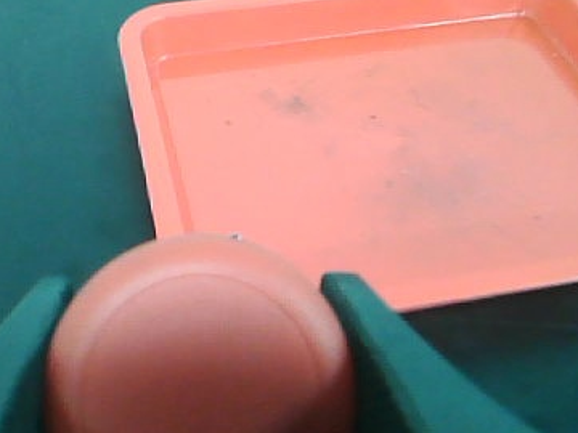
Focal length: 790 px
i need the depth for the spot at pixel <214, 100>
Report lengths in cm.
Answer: ~51.7 cm.
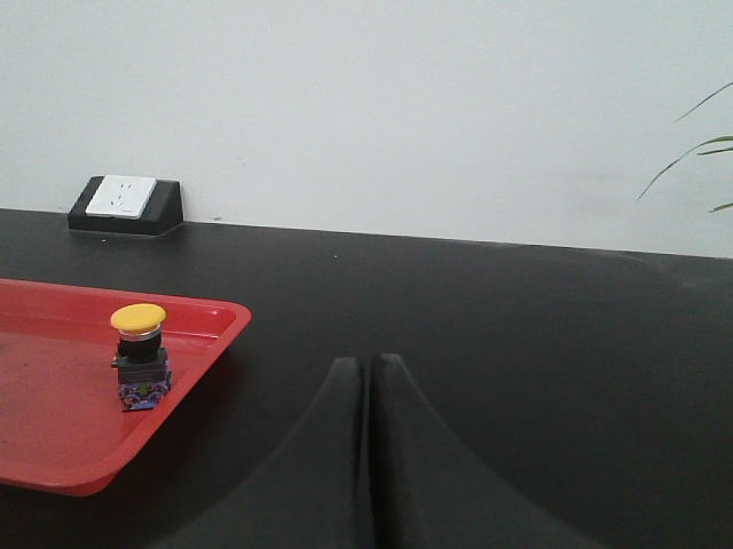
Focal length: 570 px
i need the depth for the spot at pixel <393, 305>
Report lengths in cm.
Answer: ~65.7 cm.
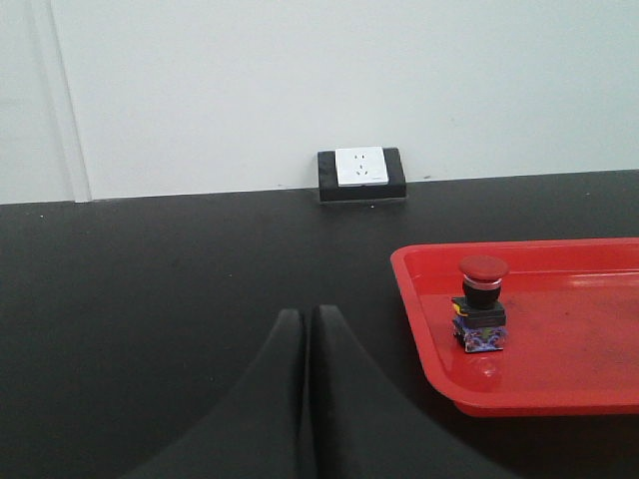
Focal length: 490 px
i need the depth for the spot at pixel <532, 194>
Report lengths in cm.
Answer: ~82.1 cm.
